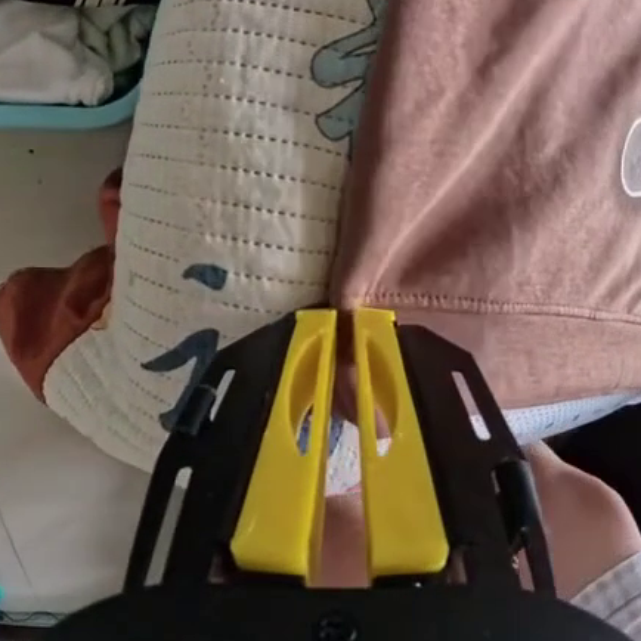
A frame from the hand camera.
1. Depth to the surface at column 169, row 50, please. (in centimeters)
about 11.2 centimeters
2. How far off is the surface at column 241, row 569 from the surface at column 417, row 271? (in centimeters)
about 11.1 centimeters
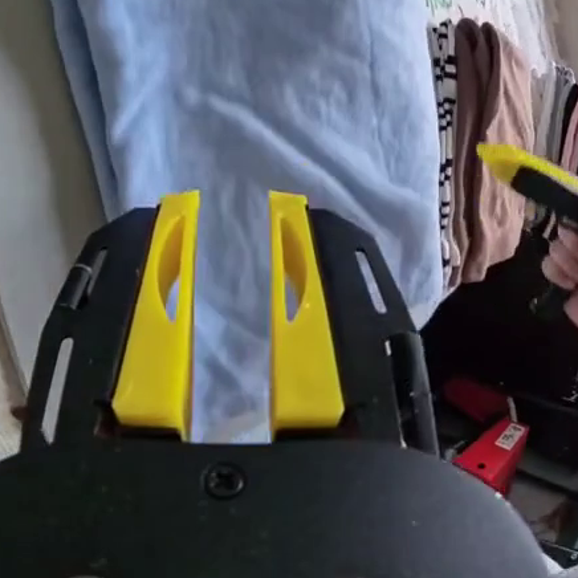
3. Depth to the surface at column 267, row 519, please. (in centimeters)
about 5.2 centimeters
4. How far off is the surface at column 130, row 312 from the surface at column 108, row 485? (in centimeters)
about 4.0 centimeters
